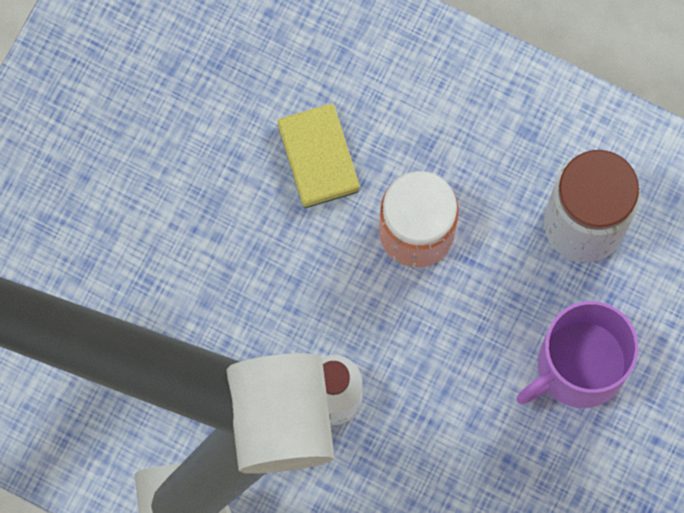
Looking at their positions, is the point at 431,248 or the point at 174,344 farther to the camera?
the point at 431,248

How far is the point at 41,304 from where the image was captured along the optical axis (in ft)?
6.049

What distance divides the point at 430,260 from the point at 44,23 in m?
0.450

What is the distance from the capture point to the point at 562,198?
226.6 cm

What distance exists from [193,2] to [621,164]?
0.471 meters

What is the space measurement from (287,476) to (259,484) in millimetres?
28

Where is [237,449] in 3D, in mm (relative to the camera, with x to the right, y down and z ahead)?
(-71, 131, 1705)

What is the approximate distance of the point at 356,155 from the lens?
7.956 feet

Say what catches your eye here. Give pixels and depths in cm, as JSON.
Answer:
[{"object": "mug", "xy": [585, 356], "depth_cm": 237.9}, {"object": "bottle", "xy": [342, 388], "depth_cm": 225.3}]

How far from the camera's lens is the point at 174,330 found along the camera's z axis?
238.9 cm

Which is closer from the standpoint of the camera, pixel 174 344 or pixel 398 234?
pixel 174 344

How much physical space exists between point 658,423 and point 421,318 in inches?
9.67

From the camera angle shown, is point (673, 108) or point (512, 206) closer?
point (512, 206)

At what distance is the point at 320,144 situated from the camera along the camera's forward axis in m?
2.402

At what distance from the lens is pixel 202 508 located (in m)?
1.993

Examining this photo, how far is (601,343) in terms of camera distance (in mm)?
2382

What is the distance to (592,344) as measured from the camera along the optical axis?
93.76 inches

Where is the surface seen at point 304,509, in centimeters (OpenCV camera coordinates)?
(-3.5, 23.8, 235.3)
